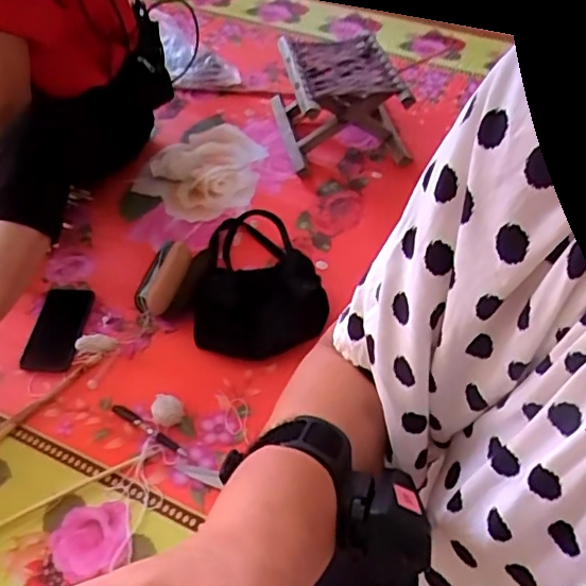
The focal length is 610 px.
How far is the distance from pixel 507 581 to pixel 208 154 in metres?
1.10

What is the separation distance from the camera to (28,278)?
38.36 inches

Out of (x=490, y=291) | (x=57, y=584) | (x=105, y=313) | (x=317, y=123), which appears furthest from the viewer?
(x=317, y=123)

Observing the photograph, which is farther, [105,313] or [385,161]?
[385,161]

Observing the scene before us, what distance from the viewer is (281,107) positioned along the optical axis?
4.771ft

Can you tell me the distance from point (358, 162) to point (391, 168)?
0.234 feet

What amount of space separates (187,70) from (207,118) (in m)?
0.20

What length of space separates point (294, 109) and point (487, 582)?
121.6cm

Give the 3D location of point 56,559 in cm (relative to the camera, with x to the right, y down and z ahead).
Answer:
(-29.4, 33.3, 75.7)

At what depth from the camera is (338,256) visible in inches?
44.29

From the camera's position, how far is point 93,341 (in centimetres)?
95.1

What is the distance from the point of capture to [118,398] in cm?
90.7

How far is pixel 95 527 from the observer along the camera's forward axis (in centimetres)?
78.2

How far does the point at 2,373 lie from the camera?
929 mm

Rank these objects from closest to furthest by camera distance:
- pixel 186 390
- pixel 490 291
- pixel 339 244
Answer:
pixel 490 291 < pixel 186 390 < pixel 339 244

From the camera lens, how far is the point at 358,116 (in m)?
1.30

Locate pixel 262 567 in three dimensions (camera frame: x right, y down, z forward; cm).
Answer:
(-1.0, 9.3, 20.6)

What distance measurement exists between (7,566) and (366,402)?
0.61m

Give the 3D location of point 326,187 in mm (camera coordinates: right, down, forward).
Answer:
(68, -216, 1242)

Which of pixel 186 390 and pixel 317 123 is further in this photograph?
pixel 317 123

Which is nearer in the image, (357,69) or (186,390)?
(186,390)

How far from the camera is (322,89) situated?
1.26 metres

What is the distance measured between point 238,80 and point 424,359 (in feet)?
4.61
